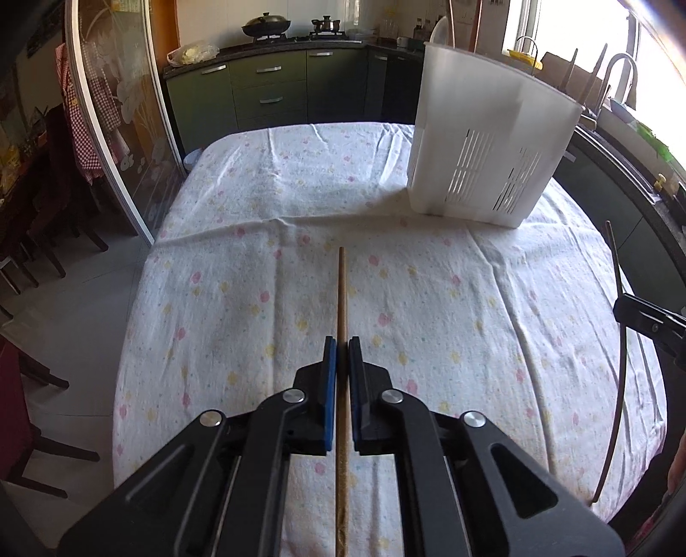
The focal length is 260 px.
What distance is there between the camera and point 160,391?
0.14 m

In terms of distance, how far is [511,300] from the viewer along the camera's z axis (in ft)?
0.61

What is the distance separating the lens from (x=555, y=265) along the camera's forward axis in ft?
0.70

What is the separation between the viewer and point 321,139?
33.4 cm

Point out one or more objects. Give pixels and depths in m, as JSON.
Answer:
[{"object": "long brown wooden chopstick", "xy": [341, 295], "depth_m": 0.143}]

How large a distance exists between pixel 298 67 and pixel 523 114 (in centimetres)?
165.3

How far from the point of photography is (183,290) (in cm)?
18.4

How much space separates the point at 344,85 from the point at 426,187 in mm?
1696

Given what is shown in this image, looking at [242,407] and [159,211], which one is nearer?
[242,407]

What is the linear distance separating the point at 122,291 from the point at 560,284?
5.042ft

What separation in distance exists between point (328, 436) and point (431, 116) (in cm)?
20.6

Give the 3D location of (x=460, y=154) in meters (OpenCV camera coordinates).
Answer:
(0.098, -0.103, 0.182)

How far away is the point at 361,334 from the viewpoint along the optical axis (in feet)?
0.55

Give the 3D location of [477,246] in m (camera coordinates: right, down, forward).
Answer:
(0.126, -0.032, 0.220)

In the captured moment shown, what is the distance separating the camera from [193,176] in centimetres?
28.1

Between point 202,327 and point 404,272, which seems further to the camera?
point 404,272

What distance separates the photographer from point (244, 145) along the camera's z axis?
0.33m
